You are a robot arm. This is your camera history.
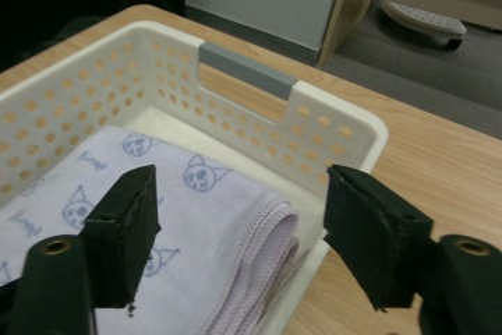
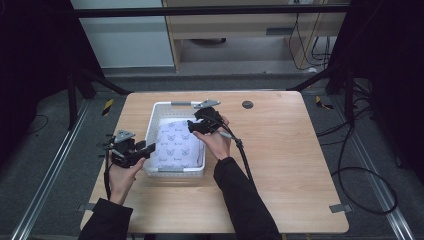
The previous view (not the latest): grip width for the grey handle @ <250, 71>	1.5 centimetres
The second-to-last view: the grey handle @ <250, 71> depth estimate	20.9 centimetres
